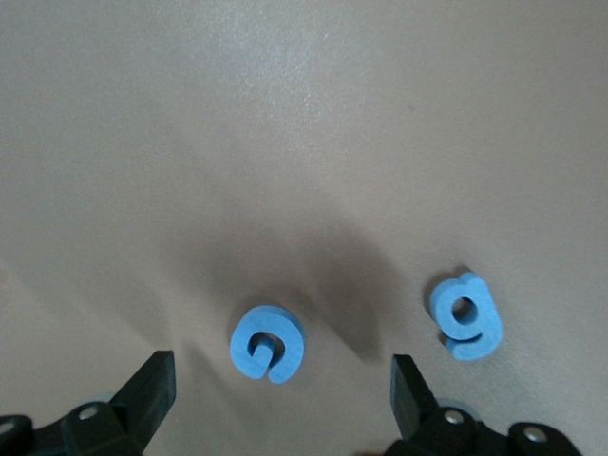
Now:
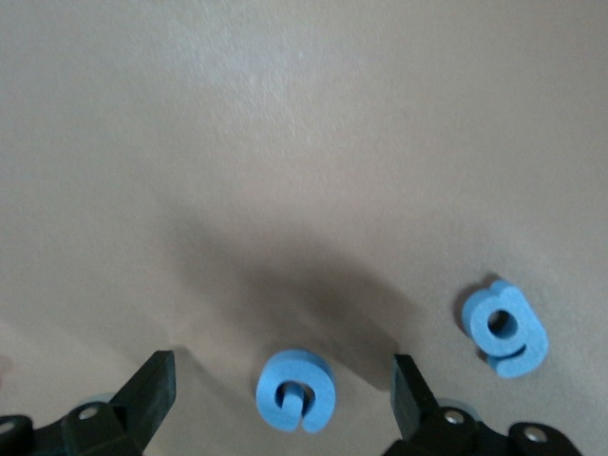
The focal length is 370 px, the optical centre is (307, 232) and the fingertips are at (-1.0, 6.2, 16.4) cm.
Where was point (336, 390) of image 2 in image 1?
[305, 347]
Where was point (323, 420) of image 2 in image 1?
[288, 373]
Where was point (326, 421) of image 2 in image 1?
[291, 374]
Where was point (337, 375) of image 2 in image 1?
[308, 335]
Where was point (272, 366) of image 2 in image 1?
[249, 317]
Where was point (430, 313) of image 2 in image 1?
[402, 292]
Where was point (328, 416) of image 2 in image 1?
[293, 370]
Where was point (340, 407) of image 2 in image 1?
[306, 363]
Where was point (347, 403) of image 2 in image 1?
[313, 361]
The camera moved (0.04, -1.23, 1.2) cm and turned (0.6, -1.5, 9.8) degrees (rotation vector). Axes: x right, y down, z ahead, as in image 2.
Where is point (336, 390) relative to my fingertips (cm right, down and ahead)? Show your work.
Same point in image 1: (305, 347)
Lens distortion: small
Without the rotation = (305, 347) rotated by (-0.6, 1.5, -9.8) degrees = (335, 349)
Shift in y = 349 − 390 = -41 px
Pixels from centre = 349 − 232 = 117 px
Depth = (focal length × move down − pixels from centre × move ahead) ÷ shift = (370 × (-1.23) − 117 × 1.2) ÷ (-41) = (-455.1 − 140.4) ÷ (-41) = -595.5 ÷ (-41) = 14.5 cm
Right of the camera = (x − centre x) × depth ÷ focal length = (336 − 307) × 14.5 ÷ 370 = 1.1 cm
Down from the camera = (y − centre y) × depth ÷ focal length = (390 − 232) × 14.5 ÷ 370 = 6.2 cm
From the fingertips = (right, down, depth) − fingertips = (1.1, 6.2, 14.5) − (-1.0, 6.2, 16.4) = (2.1, 0.0, -1.9) cm
Between the fingers? maybe
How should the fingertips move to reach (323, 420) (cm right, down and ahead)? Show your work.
Same point in image 1: (288, 373)
Lens distortion: small
Without the rotation = (288, 373) rotated by (-0.6, 1.5, -9.8) degrees = (322, 378)
Shift in y = 378 − 420 = -42 px
Pixels from centre = 378 − 232 = 146 px
Depth = (focal length × move down − pixels from centre × move ahead) ÷ shift = (370 × (-1.23) − 146 × 1.2) ÷ (-42) = (-455.1 − 175.2) ÷ (-42) = -630.3 ÷ (-42) = 15.0 cm
Right of the camera = (x − centre x) × depth ÷ focal length = (323 − 307) × 15.0 ÷ 370 = 0.6 cm
Down from the camera = (y − centre y) × depth ÷ focal length = (420 − 232) × 15.0 ÷ 370 = 7.6 cm
From the fingertips = (right, down, depth) − fingertips = (0.6, 7.6, 15.0) − (-1.0, 6.2, 16.4) = (1.6, 1.4, -1.4) cm
Between the fingers? maybe
